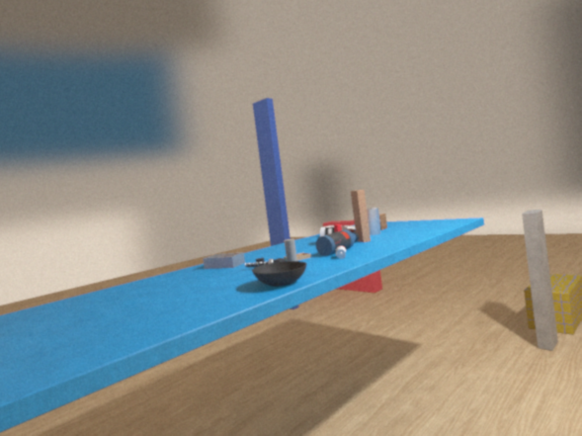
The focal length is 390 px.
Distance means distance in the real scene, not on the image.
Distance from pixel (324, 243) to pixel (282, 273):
0.341 m
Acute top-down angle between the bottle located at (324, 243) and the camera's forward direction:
41 degrees
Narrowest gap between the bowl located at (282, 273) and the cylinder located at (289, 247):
0.121 m
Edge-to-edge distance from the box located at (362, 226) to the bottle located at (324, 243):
0.053 m
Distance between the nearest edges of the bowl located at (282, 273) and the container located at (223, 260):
0.231 m
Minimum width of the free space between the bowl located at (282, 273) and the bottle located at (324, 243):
0.224 m
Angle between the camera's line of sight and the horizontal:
4 degrees
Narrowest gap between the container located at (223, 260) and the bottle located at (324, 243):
0.213 m
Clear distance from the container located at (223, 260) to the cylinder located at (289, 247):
0.163 m
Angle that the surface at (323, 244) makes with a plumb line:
0 degrees
